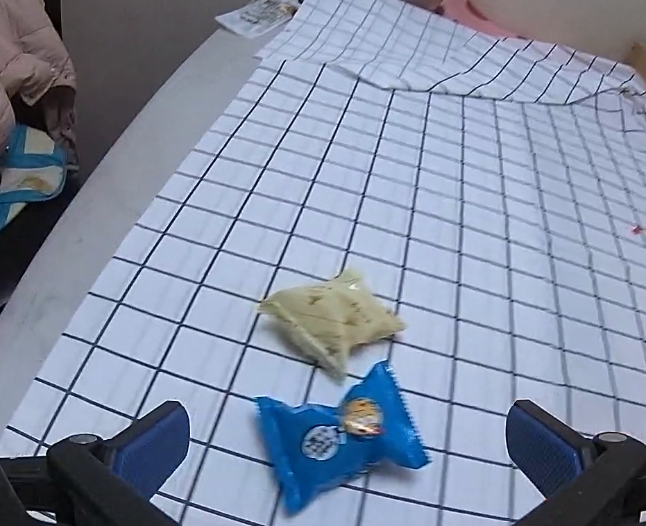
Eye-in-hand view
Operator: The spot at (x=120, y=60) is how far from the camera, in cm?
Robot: Close to 108.1 cm.
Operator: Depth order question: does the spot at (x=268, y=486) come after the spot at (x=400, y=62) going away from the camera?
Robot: No
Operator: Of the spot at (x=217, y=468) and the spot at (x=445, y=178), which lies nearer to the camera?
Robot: It looks like the spot at (x=217, y=468) is nearer.
